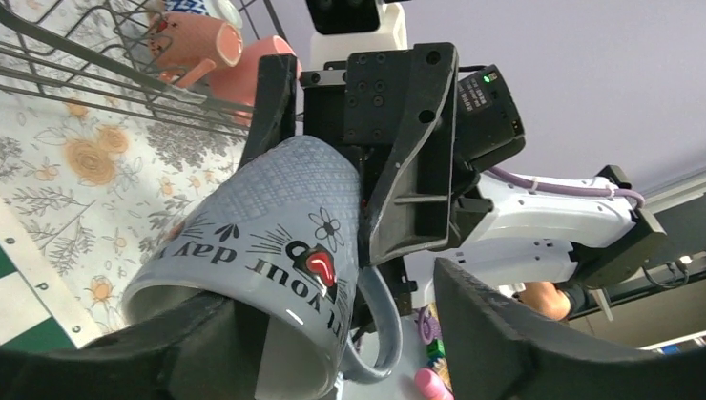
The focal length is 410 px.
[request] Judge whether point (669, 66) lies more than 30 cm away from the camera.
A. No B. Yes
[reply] B. Yes
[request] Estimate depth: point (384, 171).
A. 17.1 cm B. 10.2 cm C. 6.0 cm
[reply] A. 17.1 cm
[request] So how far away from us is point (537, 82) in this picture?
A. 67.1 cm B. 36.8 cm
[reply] A. 67.1 cm
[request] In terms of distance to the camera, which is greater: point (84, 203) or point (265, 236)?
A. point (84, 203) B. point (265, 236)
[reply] A. point (84, 203)
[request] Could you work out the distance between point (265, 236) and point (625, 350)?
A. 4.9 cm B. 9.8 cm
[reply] B. 9.8 cm
